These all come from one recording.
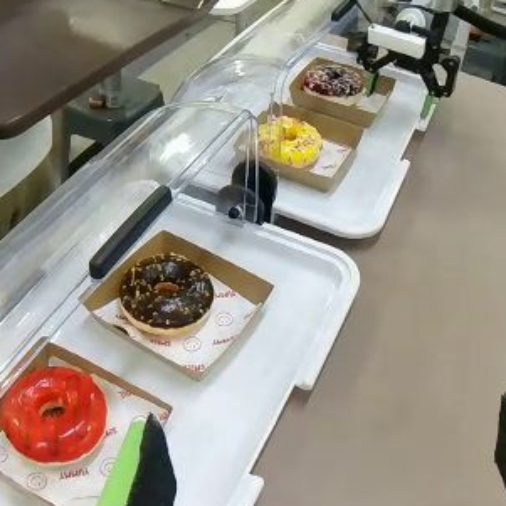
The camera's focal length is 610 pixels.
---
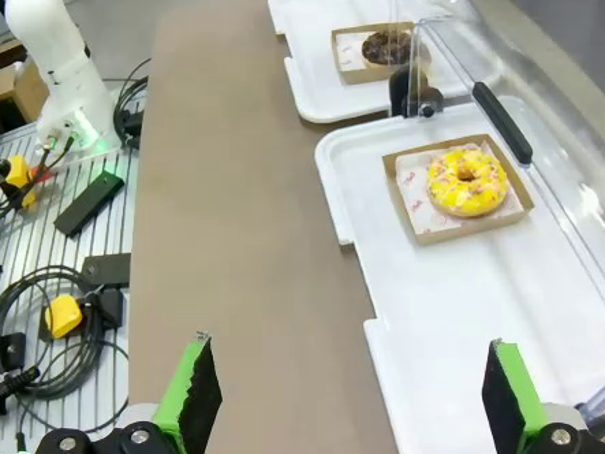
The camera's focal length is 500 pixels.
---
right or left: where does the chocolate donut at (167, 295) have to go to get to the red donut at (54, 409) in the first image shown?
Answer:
left
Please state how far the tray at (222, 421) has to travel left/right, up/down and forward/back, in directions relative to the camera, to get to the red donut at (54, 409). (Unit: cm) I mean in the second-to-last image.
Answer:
left 14 / up 2 / back 4
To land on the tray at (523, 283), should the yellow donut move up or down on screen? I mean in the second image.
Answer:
down
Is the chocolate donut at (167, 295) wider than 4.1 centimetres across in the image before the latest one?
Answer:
yes
